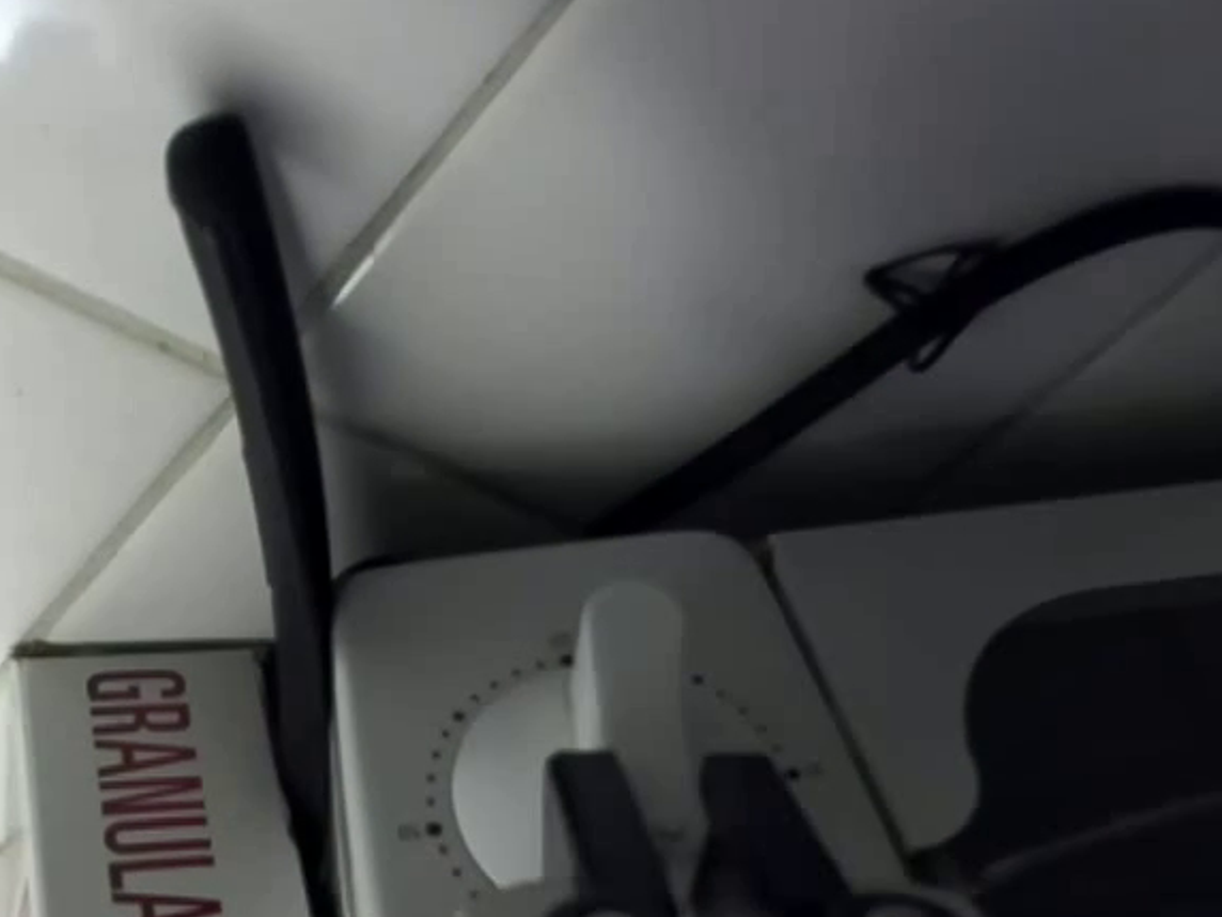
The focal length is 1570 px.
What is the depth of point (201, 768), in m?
0.233
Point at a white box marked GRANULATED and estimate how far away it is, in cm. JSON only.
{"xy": [161, 847], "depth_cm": 22.2}
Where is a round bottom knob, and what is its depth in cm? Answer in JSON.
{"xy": [631, 659], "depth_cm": 18.4}
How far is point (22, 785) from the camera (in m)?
0.230
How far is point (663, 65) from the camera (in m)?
0.188
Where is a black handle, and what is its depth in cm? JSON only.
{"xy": [259, 353], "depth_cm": 19.4}
